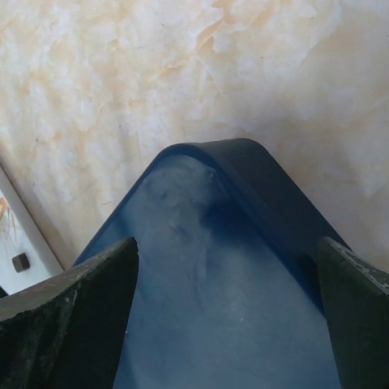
Looking at this frame, how far are the fingertips from the leaf-printed tray @ (14,212)?
Answer:
About 28.2 cm
